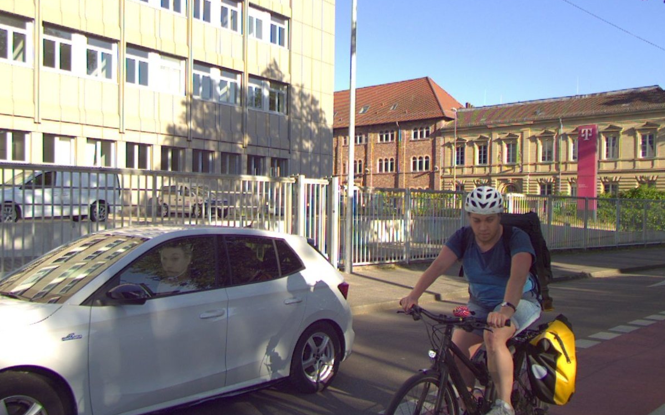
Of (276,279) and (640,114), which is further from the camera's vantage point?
(640,114)

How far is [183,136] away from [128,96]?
13.4 feet

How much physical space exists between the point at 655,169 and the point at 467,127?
17443 mm

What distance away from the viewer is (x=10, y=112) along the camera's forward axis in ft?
78.7

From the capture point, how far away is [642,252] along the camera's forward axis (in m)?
20.8

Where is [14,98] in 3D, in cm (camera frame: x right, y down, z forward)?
(-1492, -497, 2414)

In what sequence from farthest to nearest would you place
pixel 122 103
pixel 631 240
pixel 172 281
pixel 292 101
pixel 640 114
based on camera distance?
1. pixel 640 114
2. pixel 292 101
3. pixel 122 103
4. pixel 631 240
5. pixel 172 281

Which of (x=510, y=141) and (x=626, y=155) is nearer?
(x=626, y=155)

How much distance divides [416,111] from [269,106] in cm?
3101

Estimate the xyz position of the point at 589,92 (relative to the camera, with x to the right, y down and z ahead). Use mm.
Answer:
(25416, -11111, 59732)

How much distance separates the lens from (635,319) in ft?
27.7

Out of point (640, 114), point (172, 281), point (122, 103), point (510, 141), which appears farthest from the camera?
point (510, 141)

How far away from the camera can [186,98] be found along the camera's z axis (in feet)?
106

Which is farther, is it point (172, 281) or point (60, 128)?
point (60, 128)

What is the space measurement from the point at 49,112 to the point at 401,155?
46926 mm

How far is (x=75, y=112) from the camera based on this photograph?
87.0 feet

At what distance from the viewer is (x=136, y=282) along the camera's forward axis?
481cm

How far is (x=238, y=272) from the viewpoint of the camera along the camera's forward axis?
490 cm

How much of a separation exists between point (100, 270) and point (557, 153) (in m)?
58.4

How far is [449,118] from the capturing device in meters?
65.1

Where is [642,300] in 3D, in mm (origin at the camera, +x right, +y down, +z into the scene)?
(5331, 1569, 10456)

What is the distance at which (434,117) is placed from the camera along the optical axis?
6477 cm

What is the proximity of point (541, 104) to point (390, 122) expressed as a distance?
53.2 feet
